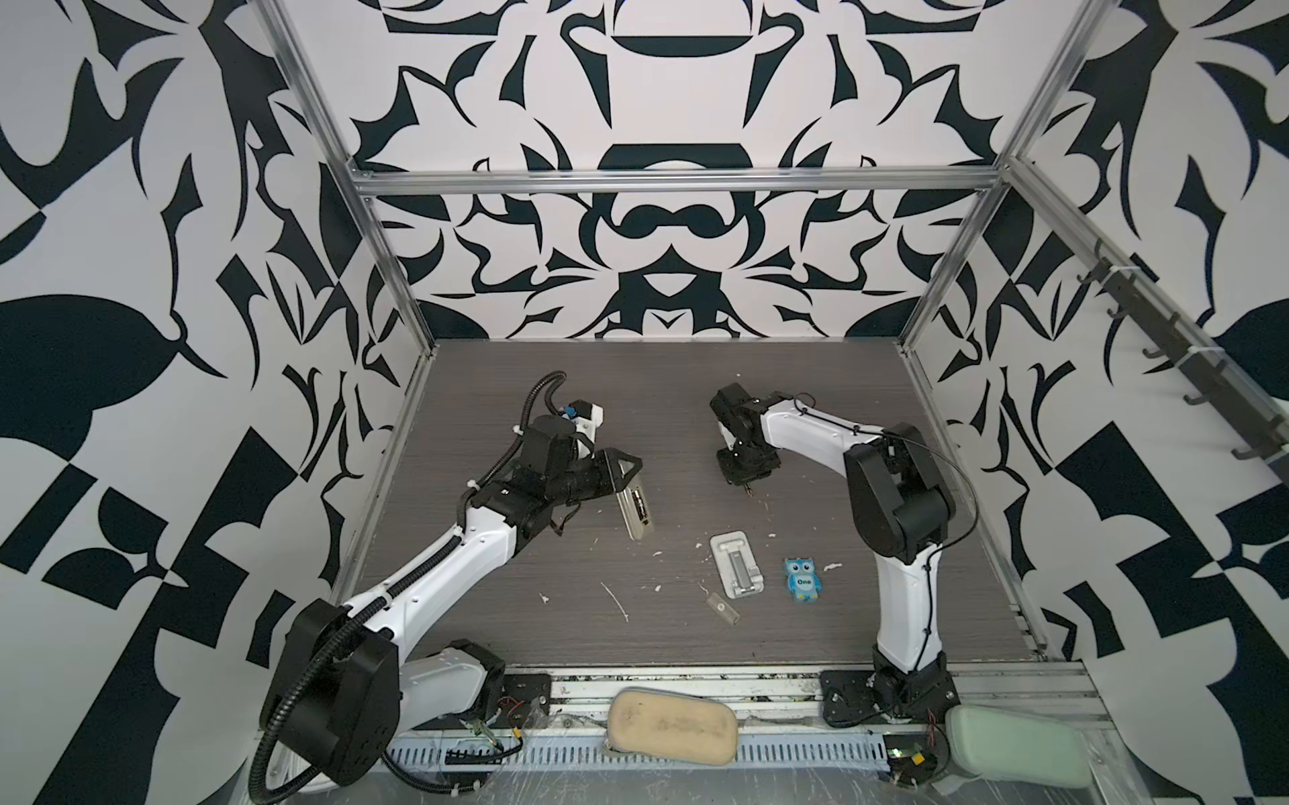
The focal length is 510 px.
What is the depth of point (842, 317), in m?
1.228
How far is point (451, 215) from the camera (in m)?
1.024
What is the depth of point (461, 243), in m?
1.071
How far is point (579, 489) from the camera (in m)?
0.701
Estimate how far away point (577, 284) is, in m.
1.154
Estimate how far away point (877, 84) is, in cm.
84.1
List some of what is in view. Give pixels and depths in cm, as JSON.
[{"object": "remote battery cover", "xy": [716, 602], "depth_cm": 84.4}, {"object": "blue owl figurine", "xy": [803, 581], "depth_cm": 85.2}]
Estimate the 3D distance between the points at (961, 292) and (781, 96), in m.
0.574
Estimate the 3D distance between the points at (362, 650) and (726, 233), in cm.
93.5
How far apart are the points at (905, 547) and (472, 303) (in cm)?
100.3
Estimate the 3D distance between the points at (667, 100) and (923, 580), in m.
0.812
